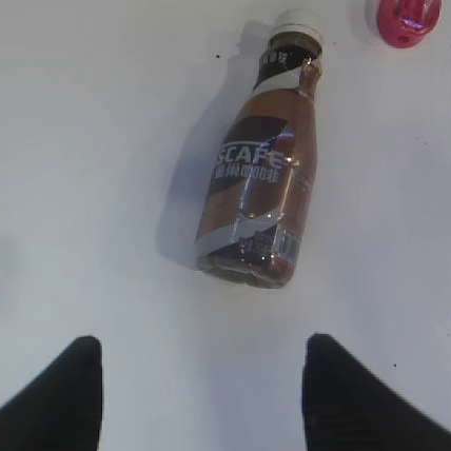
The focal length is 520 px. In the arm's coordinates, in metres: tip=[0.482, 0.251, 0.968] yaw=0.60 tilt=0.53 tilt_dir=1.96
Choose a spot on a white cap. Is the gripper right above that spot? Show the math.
White cap: pixel (305, 21)
Where the gripper would land: (161, 335)
Offset right in the picture ≈ 0.080 m
Offset up in the picture ≈ 0.184 m
Picture right, in the arm's axes = (cos(yaw), sin(yaw)) = (cos(0.60), sin(0.60)) = (0.825, 0.565)
Picture up, in the arm's axes = (-sin(yaw), cos(yaw)) = (-0.565, 0.825)
Move = offset right × picture right + offset up × picture up = 0.080 × (0.825, 0.565) + 0.184 × (-0.565, 0.825) = (-0.038, 0.197) m
New position = tip + move = (0.482, 0.251) + (-0.038, 0.197) = (0.444, 0.448) m
Distance to move = √((-0.038)² + 0.197²) = 0.201 m
Lined up (within 0.02 m)? 0.201 ≥ 0.02, so no
